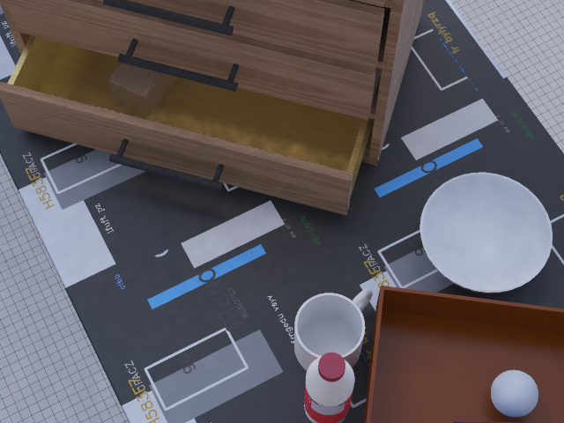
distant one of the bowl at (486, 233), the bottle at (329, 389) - The bowl.
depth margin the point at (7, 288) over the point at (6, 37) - 0.52 m.
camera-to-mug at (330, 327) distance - 1.35 m.
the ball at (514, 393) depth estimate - 1.26 m.
